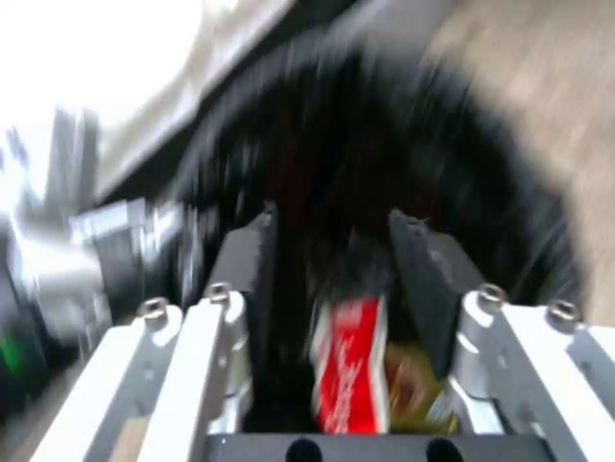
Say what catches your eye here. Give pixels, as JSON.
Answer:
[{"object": "red wrapper", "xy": [349, 368]}, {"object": "gold-brown wrapper", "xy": [410, 391]}]

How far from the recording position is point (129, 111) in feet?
1.489

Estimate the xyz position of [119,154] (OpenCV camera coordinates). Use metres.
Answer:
(-0.286, -0.089, 0.469)

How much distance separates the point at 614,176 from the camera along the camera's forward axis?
554mm

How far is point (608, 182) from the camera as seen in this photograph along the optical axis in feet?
1.810

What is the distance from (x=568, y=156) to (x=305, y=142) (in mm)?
610

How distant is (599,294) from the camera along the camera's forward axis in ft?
1.522

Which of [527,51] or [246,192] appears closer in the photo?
[246,192]

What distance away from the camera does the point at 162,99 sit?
1.587ft

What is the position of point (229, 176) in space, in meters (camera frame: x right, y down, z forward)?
(-0.061, -0.032, 0.240)

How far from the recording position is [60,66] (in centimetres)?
38.7

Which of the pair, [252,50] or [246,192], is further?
[252,50]

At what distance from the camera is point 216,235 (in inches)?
9.12

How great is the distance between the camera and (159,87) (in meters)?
0.472

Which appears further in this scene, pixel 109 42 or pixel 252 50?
pixel 252 50

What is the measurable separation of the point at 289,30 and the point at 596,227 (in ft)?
2.078

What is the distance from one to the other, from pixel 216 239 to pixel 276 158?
2.88 inches
